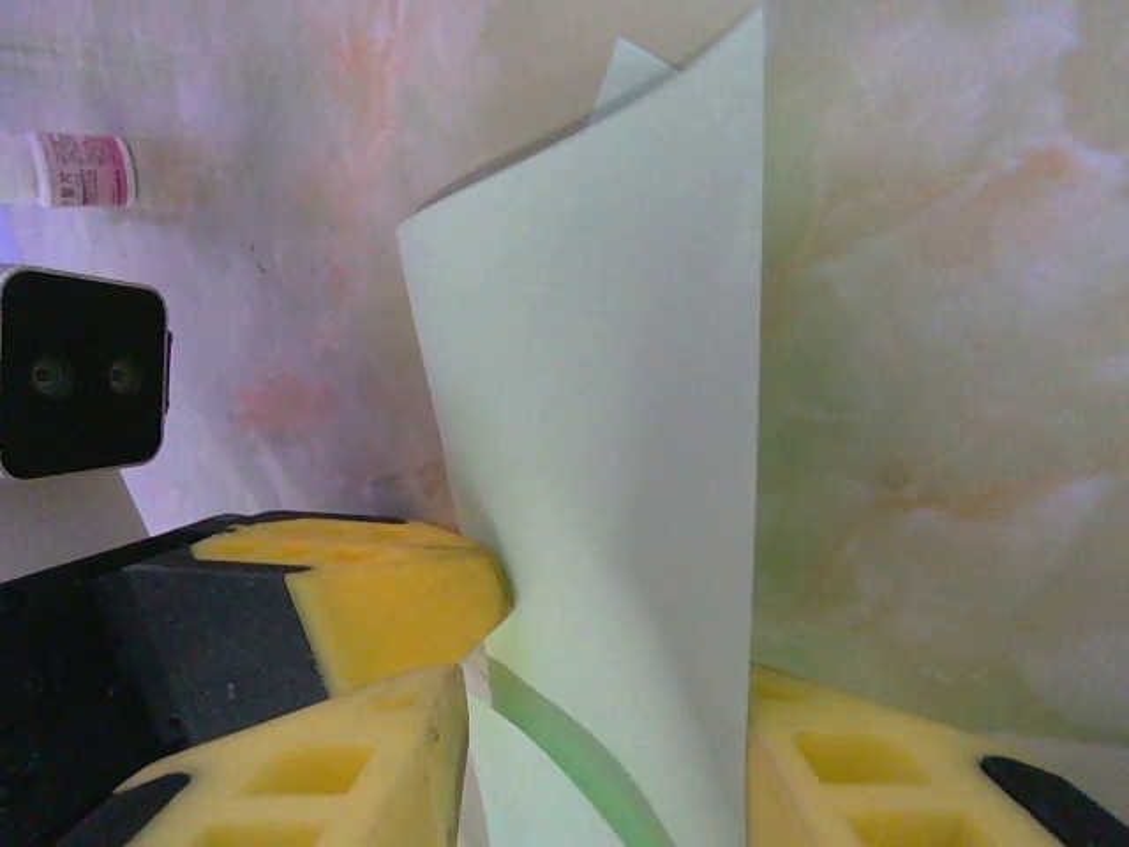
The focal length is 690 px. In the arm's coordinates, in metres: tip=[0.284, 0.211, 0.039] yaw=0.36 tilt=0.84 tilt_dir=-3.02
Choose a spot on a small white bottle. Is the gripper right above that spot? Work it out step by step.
Small white bottle: pixel (80, 170)
Spot straight below the gripper: (696, 624)
Offset right in the image ≈ -0.283 m
Offset up in the image ≈ 0.094 m
Image right, in the arm's axes = (cos(yaw), sin(yaw)) = (cos(0.36), sin(0.36)) = (0.936, 0.352)
Image up, in the arm's axes = (-sin(yaw), cos(yaw)) = (-0.352, 0.936)
Move = offset right × image right + offset up × image up = -0.283 × (0.936, 0.352) + 0.094 × (-0.352, 0.936) = (-0.298, -0.012) m
Goal = tip + move = (0.284, 0.211) + (-0.298, -0.012) = (-0.014, 0.199) m
Distance to move = √((-0.298)² + (-0.012)²) = 0.298 m
Lined up (within 0.02 m)? 0.298 ≥ 0.02, so no
